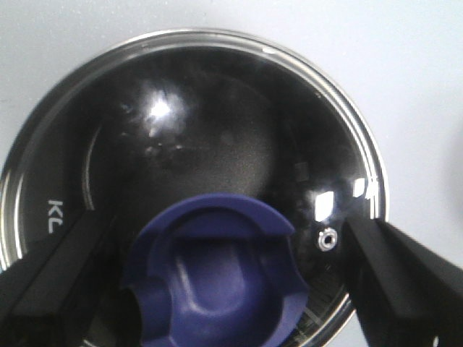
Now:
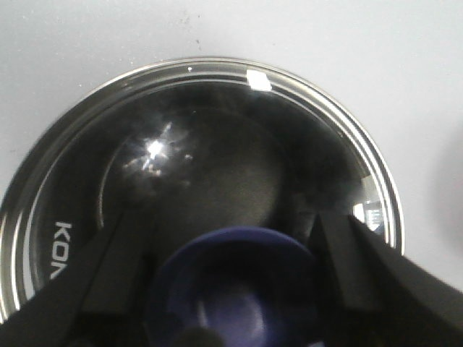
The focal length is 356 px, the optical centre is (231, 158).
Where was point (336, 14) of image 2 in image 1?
out of view
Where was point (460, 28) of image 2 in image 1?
out of view
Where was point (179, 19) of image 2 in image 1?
out of view
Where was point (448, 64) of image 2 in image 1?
out of view
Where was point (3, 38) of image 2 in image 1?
out of view
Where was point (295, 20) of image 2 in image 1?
out of view
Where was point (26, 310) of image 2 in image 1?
on the gripper
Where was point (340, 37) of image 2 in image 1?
out of view
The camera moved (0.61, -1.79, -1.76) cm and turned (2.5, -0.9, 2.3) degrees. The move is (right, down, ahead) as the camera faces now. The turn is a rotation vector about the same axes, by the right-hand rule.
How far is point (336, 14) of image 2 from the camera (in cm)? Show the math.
Same point in image 1: out of view, so can't triangulate
Estimated depth ≈ 24.6 cm
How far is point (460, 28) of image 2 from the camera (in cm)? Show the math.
Same point in image 1: out of view, so can't triangulate
Estimated depth ≈ 26.0 cm
